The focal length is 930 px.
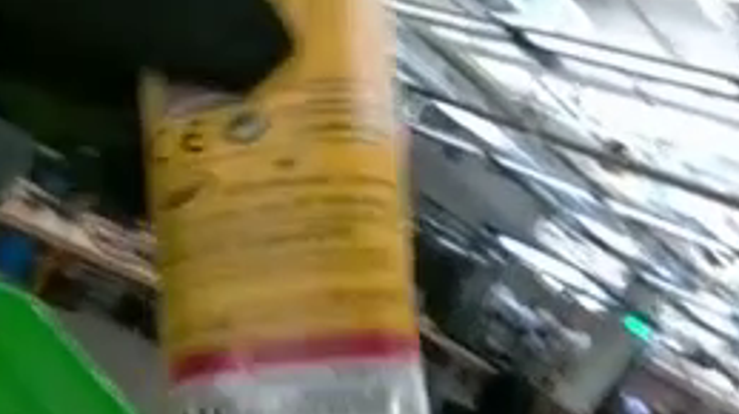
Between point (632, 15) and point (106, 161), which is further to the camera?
point (632, 15)

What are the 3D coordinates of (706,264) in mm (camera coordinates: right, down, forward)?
(1609, 297, 4782)

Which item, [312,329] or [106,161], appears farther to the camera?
[106,161]

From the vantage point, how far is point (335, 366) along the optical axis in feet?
0.364

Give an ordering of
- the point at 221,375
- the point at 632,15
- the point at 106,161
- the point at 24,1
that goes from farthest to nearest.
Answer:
the point at 632,15
the point at 106,161
the point at 24,1
the point at 221,375

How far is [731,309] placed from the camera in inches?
186.85

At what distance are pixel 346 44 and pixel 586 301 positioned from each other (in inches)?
204.81

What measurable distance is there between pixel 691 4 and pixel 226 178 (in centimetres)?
444.5

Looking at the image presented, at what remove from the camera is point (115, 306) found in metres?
4.711

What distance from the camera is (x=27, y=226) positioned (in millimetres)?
2168

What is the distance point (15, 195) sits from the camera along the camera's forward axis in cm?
230.8

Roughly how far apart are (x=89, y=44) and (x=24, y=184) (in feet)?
8.388

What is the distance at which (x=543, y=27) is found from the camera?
4.806m

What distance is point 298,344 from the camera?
112mm

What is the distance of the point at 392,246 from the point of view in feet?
0.392

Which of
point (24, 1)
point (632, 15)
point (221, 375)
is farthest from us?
point (632, 15)

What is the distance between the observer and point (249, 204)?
0.388 feet

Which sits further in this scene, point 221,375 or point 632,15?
point 632,15

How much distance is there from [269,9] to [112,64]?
0.024 metres

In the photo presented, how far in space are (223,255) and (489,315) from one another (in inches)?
214.76

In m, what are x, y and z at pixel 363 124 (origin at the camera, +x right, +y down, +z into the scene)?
(-0.001, -0.011, 0.124)

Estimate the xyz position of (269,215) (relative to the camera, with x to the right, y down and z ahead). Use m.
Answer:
(-0.013, 0.001, 0.118)
